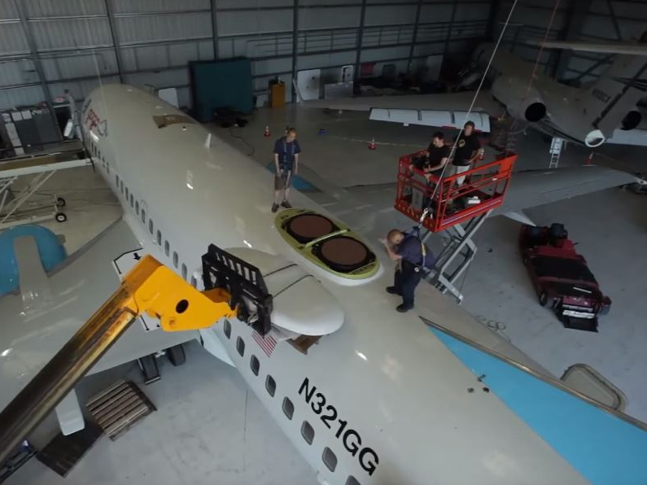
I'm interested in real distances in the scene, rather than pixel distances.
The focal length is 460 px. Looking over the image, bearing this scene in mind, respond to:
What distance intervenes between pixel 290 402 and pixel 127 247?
6257 millimetres

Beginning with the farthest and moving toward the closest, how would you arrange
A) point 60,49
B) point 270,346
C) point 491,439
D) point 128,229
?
point 60,49, point 128,229, point 270,346, point 491,439

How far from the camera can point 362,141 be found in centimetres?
2230

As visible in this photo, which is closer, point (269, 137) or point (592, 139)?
point (592, 139)

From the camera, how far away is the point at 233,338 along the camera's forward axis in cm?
726

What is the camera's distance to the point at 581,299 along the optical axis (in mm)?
11272

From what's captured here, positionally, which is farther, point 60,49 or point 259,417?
point 60,49

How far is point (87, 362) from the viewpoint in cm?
360

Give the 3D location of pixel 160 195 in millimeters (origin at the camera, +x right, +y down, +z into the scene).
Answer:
(-3374, -968, 9359)

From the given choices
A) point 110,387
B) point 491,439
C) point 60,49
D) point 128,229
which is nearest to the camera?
point 491,439

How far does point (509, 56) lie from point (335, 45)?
988 cm

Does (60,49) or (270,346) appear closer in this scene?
(270,346)

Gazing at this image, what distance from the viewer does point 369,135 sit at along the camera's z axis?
2307cm

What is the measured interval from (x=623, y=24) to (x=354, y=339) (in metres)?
30.2

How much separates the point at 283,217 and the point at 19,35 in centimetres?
1783

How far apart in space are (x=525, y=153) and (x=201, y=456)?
67.2 ft

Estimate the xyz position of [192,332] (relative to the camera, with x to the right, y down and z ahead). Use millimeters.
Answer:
(-2570, 1763, 8866)

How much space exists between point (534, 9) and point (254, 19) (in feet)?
63.0

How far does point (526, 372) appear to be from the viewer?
5.28 metres

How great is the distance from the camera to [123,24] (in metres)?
20.3

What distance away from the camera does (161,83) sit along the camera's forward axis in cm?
2245

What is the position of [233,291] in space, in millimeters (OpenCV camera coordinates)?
(-898, 493, 4541)

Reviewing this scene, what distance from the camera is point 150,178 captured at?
9.95m
